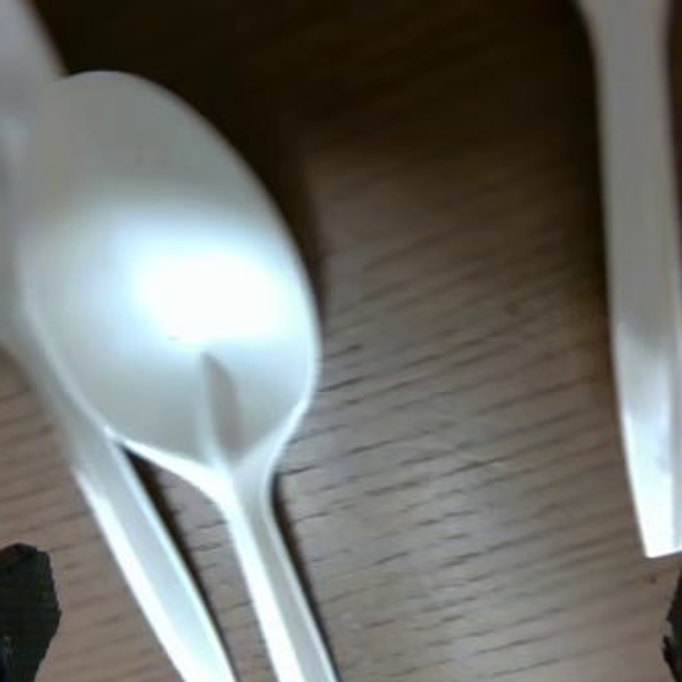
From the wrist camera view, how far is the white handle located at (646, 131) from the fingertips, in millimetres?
79 millimetres.

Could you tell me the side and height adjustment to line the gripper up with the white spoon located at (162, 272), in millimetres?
27 millimetres to the left; 45 millimetres up.

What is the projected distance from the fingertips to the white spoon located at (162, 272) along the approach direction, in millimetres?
17 millimetres.

